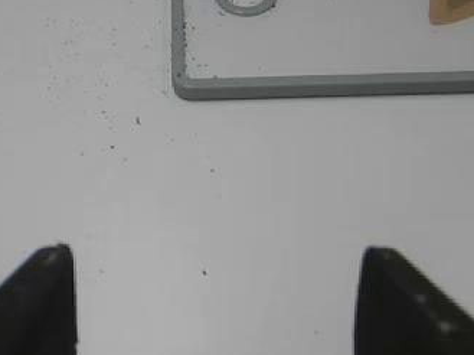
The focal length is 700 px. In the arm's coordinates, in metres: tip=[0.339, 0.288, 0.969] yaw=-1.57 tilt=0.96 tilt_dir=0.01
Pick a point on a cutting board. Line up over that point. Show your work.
Cutting board: at (199, 84)
Where the gripper would land: below the picture
Gap right in the picture ≈ -0.008 m
Gap up in the picture ≈ 0.202 m
Picture right, in the arm's axes = (cos(yaw), sin(yaw)) = (cos(-1.57), sin(-1.57)) = (0.001, -1.000)
Picture up, in the arm's axes = (-sin(yaw), cos(yaw)) = (1.000, 0.001)
Move = gap right × picture right + gap up × picture up = -0.008 × (0.001, -1.000) + 0.202 × (1.000, 0.001) = (0.202, 0.008) m
New position = tip + move = (0.339, 0.288) + (0.202, 0.008) = (0.541, 0.296) m
Distance to move = √(0.202² + 0.008²) = 0.202 m
Lined up to begin with (within 0.02 m)? 0.202 ≥ 0.02, so no
